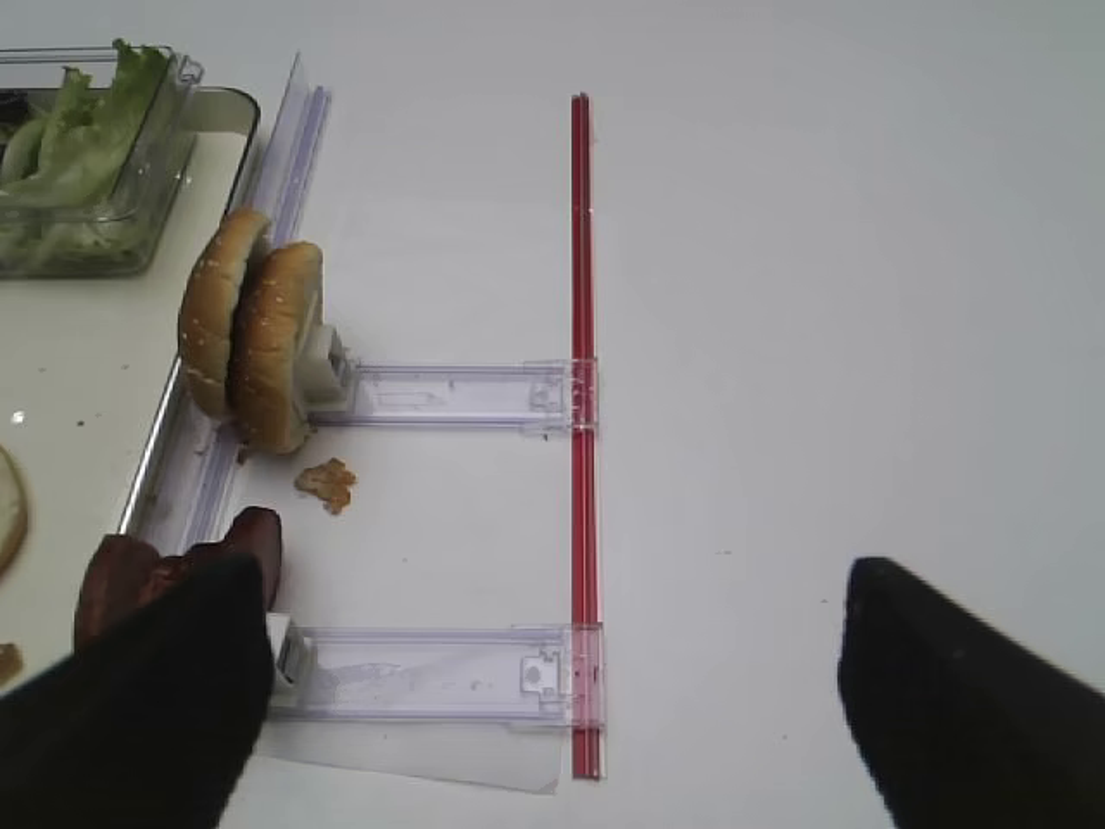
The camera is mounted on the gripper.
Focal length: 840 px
1. With the gripper opened to 1 centimeter, will the crumb at <323, 486> fit between the fingers?
a: No b: Yes
a
